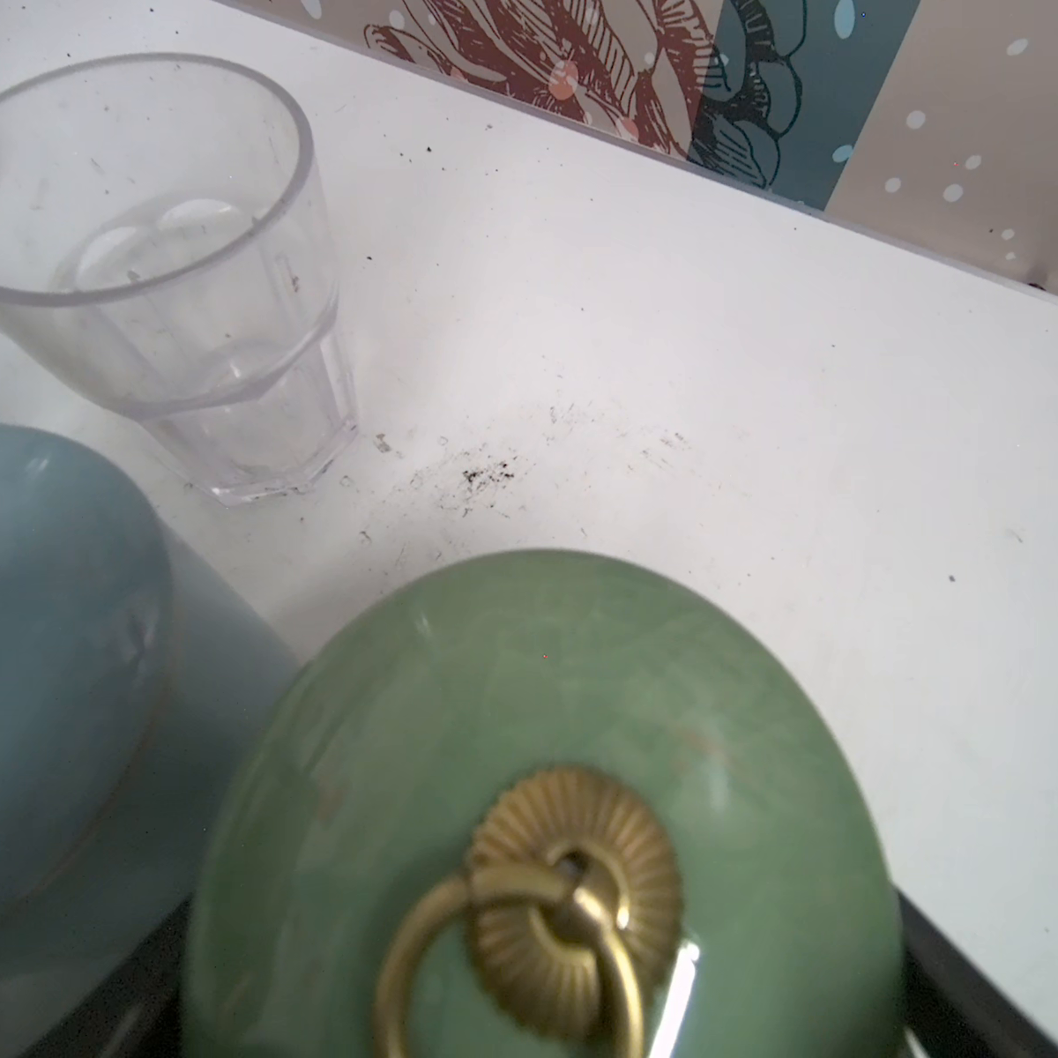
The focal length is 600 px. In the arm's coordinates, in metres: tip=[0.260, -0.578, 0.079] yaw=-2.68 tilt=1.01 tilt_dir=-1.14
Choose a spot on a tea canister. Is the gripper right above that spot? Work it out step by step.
Tea canister: pixel (634, 828)
Where the gripper would land: (544, 853)
Offset right in the image ~ 0.008 m
Offset up in the image ~ 0.000 m
Image right, in the arm's axes = (cos(yaw), sin(yaw)) = (cos(-2.68), sin(-2.68)) = (-0.895, -0.445)
Image up, in the arm's axes = (-sin(yaw), cos(yaw)) = (0.445, -0.895)
Move = offset right * image right + offset up * image up = 0.008 * (-0.895, -0.445) + 0.000 * (0.445, -0.895) = (-0.007, -0.004) m
Target = tip + move = (0.260, -0.578) + (-0.007, -0.004) = (0.253, -0.582) m
Length of the move = sqrt((-0.007)**2 + (-0.004)**2) = 0.008 m
Lined up (within 0.02 m)? 0.008 < 0.02, so yes
